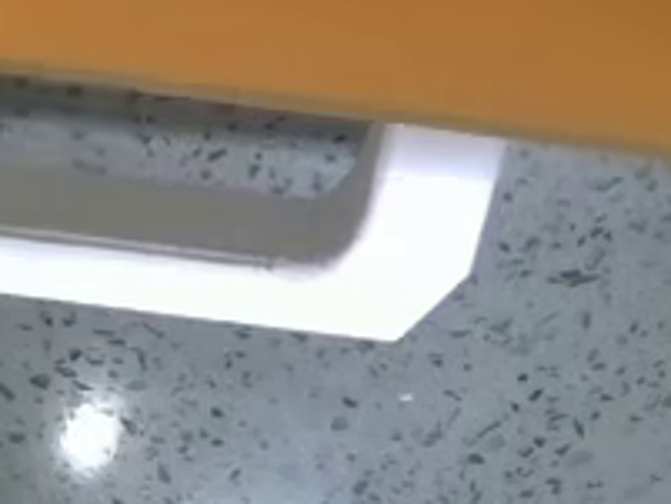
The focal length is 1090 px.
(1) Distance of the surface at (x=375, y=355) from camera < 10 centimetres? Return a boolean.
Solution: False
(2) Could you check if the surface at (x=382, y=25) is closer to the camera than 5 centimetres? Return a boolean.
Solution: False
(3) Depth estimate for the surface at (x=282, y=438), please. (in centimetres) Leave out the unit.
Solution: 21.0
(4) How far does the camera sit from the surface at (x=18, y=241) (centimetres)? Leave out the unit.
Solution: 14.0
(5) depth from camera for the surface at (x=8, y=258)
(in centimetres) Leave out the unit.
Solution: 14.2
(6) in the picture how much farther away the surface at (x=425, y=482) is than the surface at (x=645, y=265)
(in centimetres) Leave out the unit.
Solution: 3.5
